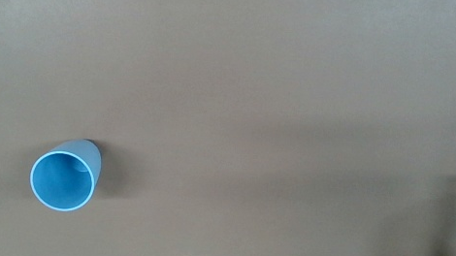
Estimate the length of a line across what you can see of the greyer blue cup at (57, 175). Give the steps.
True size ≈ 8.4 cm
Edge pixels: (30, 175), (98, 175)
Apparent size = 98 − 30 = 68 px
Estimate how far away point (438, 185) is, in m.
0.575
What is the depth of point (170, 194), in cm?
57.7
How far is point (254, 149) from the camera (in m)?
0.559
